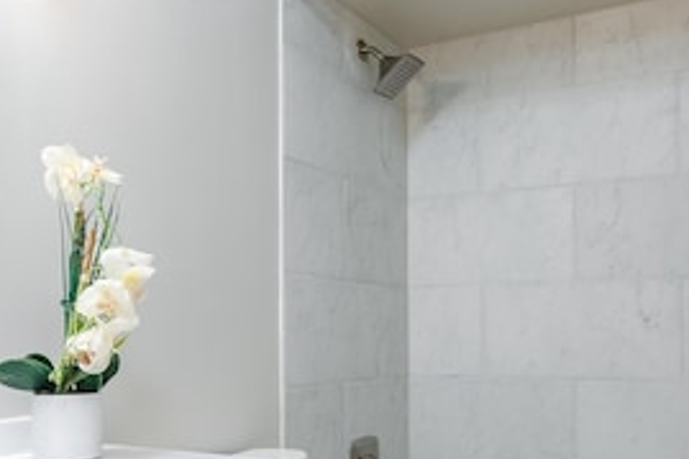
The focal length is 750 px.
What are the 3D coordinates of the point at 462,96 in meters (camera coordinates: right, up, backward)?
(0.41, 0.44, -2.64)

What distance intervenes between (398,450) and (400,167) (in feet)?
3.20

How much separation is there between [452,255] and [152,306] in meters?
1.27

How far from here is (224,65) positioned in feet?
6.18

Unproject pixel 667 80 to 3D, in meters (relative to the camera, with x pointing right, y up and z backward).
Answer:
(0.97, 0.43, -2.32)

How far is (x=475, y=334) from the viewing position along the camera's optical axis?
8.20 ft

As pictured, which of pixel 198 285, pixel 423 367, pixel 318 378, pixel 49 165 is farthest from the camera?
pixel 423 367

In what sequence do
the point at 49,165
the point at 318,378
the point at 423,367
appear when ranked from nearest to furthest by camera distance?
the point at 49,165 < the point at 318,378 < the point at 423,367

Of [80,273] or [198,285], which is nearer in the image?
[80,273]

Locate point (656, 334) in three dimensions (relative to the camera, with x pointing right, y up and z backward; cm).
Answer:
(95, -32, -222)

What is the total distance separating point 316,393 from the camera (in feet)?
6.79

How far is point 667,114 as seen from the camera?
90.6 inches

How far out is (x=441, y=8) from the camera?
2436 mm

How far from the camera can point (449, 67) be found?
2.69 m

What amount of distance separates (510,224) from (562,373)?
0.52 meters

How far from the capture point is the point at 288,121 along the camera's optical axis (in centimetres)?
209

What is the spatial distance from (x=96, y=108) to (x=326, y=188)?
2.73 ft

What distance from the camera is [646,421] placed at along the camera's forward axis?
7.16ft

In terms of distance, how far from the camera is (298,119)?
213 cm

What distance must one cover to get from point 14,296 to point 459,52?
5.98 feet

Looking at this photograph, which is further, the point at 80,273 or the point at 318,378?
the point at 318,378

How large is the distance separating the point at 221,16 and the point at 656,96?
1315 millimetres

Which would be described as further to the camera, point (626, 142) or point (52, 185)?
point (626, 142)
